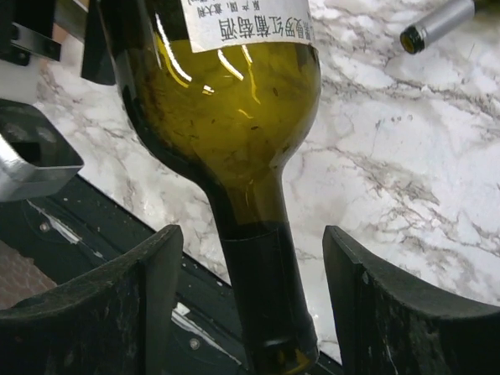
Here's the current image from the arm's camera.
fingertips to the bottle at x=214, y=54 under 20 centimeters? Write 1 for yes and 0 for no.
1
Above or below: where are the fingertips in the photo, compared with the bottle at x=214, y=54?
below
